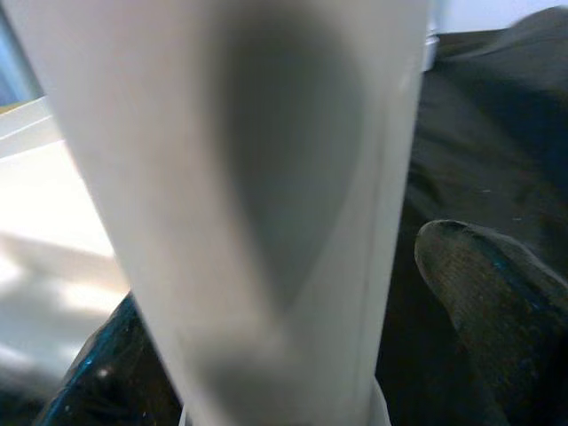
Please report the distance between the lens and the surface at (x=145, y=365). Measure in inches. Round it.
3 inches
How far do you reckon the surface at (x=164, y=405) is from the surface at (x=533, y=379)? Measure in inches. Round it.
3 inches
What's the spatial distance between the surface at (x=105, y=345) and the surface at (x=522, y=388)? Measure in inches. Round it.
3 inches
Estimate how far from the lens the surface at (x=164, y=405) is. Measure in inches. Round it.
3 inches
